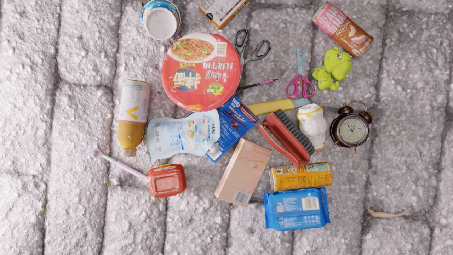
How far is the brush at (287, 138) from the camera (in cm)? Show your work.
Opposite edges: (266, 117), (308, 162)
Actual size parallel to the image plane: about 14.8 cm
Size in pixels = sqrt((308 - 266)^2 + (162 - 117)^2) = 62 px
Focal length: about 320 px
Distance from the camera = focal length * actual size / size in pixels = 320 * 14.8 / 62 = 76.4 cm
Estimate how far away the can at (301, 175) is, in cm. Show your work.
Opposite edges: (270, 180), (332, 173)
Actual size parallel to the image plane: about 15.1 cm
Size in pixels = sqrt((332 - 270)^2 + (180 - 173)^2) = 62 px
Distance from the camera = focal length * actual size / size in pixels = 320 * 15.1 / 62 = 77.9 cm
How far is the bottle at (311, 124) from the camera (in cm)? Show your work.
Opposite edges: (307, 104), (319, 150)
Actual size parallel to the image plane: about 11.3 cm
Size in pixels = sqrt((319 - 307)^2 + (150 - 104)^2) = 48 px
Distance from the camera = focal length * actual size / size in pixels = 320 * 11.3 / 48 = 75.3 cm
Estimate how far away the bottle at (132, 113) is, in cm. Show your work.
Opposite edges: (138, 80), (127, 156)
Actual size parallel to the image plane: about 19.2 cm
Size in pixels = sqrt((138 - 127)^2 + (156 - 80)^2) = 77 px
Distance from the camera = focal length * actual size / size in pixels = 320 * 19.2 / 77 = 79.8 cm
